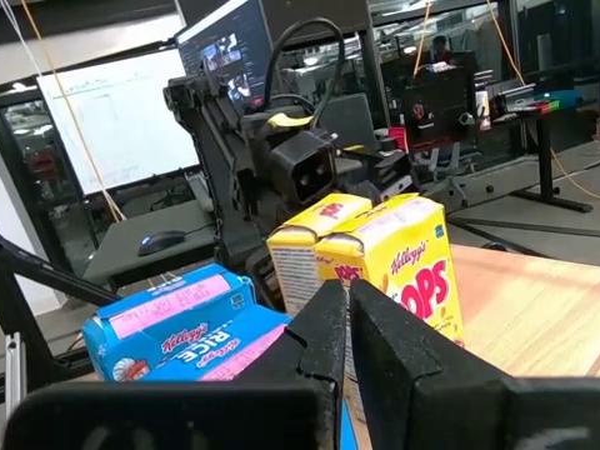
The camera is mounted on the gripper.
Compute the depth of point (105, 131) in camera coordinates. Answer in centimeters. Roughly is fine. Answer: 341
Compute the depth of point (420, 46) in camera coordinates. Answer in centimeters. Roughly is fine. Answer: 379
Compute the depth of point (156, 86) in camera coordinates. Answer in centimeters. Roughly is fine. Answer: 340
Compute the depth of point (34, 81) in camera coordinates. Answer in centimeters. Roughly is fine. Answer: 342
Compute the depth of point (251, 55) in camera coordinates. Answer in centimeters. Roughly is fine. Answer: 119
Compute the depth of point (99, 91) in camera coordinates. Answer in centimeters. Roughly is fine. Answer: 335
